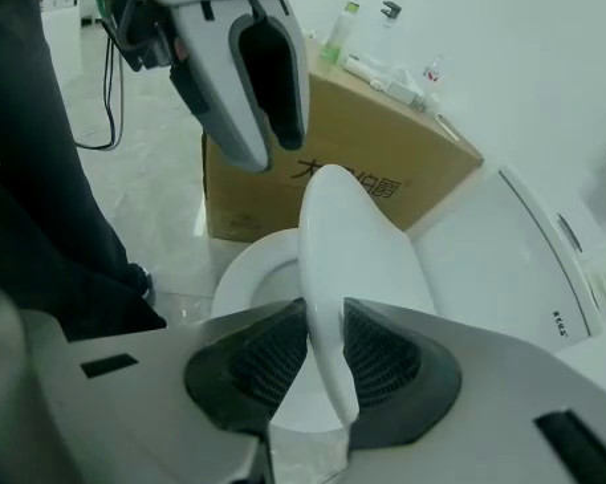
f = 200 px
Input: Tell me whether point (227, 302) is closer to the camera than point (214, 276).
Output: yes
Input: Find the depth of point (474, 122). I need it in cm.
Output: 48.8
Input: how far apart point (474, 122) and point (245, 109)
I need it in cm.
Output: 84.4
